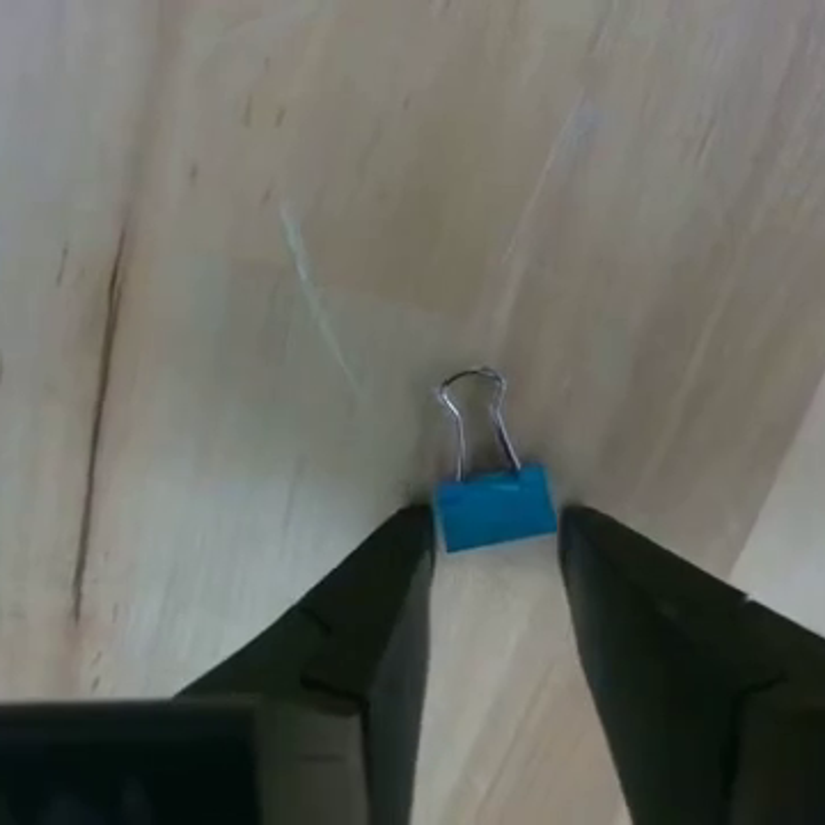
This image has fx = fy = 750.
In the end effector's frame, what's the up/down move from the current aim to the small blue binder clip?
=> Up: 0.9 centimetres
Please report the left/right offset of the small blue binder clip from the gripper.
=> Left: 0.4 centimetres
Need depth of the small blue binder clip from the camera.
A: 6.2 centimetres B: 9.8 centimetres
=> B: 9.8 centimetres
